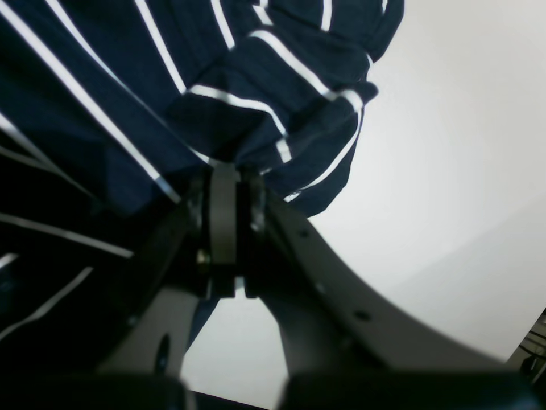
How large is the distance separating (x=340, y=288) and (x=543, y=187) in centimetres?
29.7

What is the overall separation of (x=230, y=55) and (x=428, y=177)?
0.492ft

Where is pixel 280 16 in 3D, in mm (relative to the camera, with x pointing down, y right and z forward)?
(-83, 3, 139)

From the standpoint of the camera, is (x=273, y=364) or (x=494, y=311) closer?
(x=273, y=364)

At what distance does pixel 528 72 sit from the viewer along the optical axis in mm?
216

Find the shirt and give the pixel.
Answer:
(77, 103)

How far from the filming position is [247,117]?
13.3cm

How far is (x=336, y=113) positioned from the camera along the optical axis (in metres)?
0.148

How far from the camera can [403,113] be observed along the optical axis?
183mm

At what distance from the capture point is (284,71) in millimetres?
139

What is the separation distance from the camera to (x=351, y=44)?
15.0 centimetres

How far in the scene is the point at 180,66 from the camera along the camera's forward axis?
0.127m

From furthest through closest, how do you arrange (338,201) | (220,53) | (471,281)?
(471,281) → (338,201) → (220,53)

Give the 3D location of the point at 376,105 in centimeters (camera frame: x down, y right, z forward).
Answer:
(-5.4, 5.6, 17.3)

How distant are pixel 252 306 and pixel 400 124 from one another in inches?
5.38

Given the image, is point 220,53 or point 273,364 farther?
point 273,364

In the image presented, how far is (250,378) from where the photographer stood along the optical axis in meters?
0.207

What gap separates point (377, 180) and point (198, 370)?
0.519 feet
